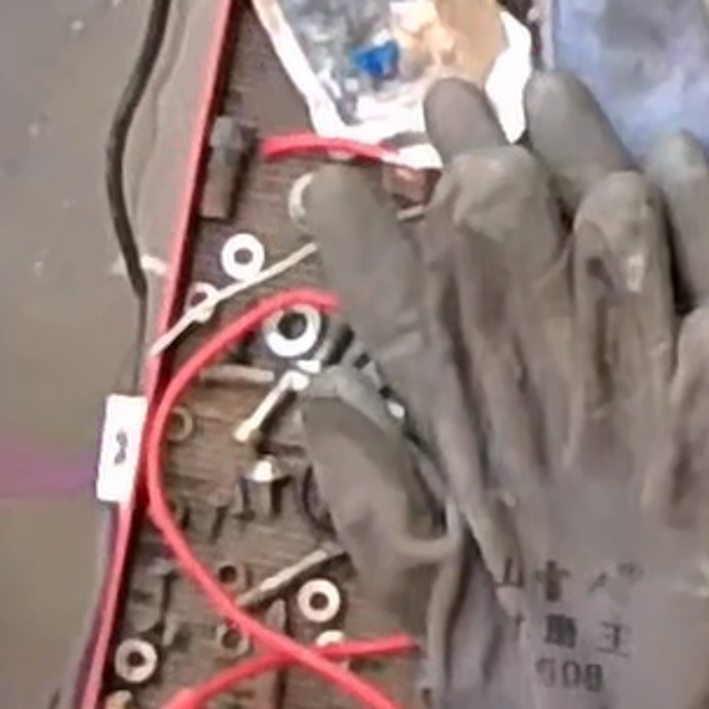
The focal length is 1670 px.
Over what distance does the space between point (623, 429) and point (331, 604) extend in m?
0.11

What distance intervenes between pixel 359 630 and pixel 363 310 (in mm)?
95

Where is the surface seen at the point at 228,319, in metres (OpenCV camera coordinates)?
(-0.036, -0.010, 0.481)

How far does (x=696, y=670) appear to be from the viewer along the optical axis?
16.40 inches

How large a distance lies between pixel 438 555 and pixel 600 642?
0.05 meters

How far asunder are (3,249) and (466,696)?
897 millimetres

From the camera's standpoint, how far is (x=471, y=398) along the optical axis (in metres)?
0.43

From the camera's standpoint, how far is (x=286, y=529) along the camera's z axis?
478 mm

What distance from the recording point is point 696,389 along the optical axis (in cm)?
38.4

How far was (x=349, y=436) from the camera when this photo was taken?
0.43 metres

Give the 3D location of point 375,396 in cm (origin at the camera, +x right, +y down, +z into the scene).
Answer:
(0.5, 1.1, 43.8)

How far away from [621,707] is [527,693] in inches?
0.95

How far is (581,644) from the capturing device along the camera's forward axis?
42.9cm

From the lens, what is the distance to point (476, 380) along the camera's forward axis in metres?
0.42

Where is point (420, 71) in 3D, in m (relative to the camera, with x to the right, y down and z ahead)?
(0.018, -0.077, 0.464)

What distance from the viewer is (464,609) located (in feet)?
1.41

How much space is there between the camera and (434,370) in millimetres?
431

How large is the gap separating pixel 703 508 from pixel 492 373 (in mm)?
61
